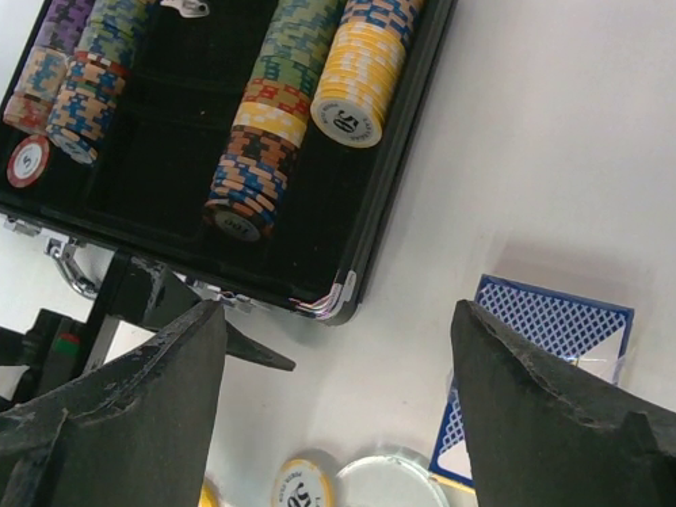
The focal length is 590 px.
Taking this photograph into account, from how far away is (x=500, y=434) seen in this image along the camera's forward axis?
10.5 centimetres

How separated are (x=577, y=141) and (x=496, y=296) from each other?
3.51 inches

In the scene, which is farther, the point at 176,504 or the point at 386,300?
the point at 386,300

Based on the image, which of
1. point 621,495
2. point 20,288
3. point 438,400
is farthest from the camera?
point 20,288

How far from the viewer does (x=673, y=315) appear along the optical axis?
0.811ft

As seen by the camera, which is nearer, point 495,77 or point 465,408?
point 465,408

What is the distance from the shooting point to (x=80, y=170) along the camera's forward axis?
0.393 meters

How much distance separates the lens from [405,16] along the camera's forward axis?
0.957ft

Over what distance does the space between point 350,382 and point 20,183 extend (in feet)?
0.878

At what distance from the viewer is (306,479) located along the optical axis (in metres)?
0.288

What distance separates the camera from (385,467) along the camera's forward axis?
0.916ft

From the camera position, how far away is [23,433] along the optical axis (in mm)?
68

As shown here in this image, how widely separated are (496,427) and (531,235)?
0.187 metres

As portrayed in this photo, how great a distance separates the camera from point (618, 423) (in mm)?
74

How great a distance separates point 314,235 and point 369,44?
102mm

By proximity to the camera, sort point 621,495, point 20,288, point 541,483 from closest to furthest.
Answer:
point 621,495 < point 541,483 < point 20,288

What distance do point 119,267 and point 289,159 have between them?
0.138 metres

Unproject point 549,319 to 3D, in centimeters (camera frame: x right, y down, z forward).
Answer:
(9.0, 2.8, 24.8)

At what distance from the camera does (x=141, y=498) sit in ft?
0.283

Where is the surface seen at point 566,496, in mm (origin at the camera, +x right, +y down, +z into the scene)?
(30, 31, 75)

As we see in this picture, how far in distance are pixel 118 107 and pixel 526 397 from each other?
1.155ft

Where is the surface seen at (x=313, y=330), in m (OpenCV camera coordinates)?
(-0.013, 0.041, 0.314)

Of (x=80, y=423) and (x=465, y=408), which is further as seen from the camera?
(x=465, y=408)
